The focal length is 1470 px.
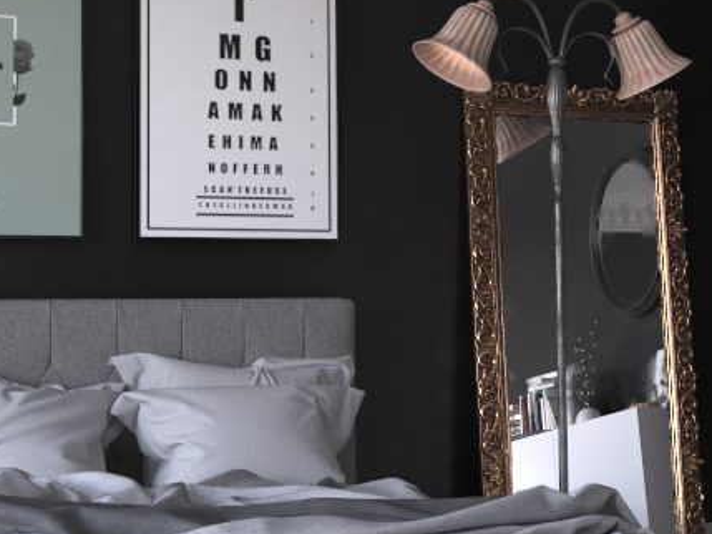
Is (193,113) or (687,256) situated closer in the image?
(193,113)

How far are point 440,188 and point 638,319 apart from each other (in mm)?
999

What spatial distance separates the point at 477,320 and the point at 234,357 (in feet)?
3.28

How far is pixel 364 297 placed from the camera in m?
5.84

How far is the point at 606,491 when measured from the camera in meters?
3.67

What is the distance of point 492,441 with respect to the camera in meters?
5.81

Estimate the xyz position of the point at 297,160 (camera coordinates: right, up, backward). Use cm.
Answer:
(-22, 41, -573)

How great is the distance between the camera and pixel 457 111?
5995 mm

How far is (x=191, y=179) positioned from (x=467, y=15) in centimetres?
122

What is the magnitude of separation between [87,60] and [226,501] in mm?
2168

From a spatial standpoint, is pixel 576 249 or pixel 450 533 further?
pixel 576 249

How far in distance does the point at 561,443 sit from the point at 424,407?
744mm

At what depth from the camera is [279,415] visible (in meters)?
4.99

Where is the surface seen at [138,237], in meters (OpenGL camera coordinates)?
(-0.80, 0.11, -5.53)

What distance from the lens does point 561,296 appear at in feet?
17.6

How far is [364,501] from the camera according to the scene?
3.69 meters

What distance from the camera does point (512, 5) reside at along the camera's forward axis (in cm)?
609

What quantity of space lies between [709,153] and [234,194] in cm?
213

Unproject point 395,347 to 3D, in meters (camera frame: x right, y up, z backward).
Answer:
(0.16, -0.32, -5.87)

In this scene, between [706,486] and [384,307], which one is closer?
[384,307]

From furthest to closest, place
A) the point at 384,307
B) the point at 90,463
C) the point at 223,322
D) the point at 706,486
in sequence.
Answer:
the point at 706,486, the point at 384,307, the point at 223,322, the point at 90,463

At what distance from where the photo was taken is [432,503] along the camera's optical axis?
374 cm

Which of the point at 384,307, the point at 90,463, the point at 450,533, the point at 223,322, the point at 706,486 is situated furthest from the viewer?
the point at 706,486
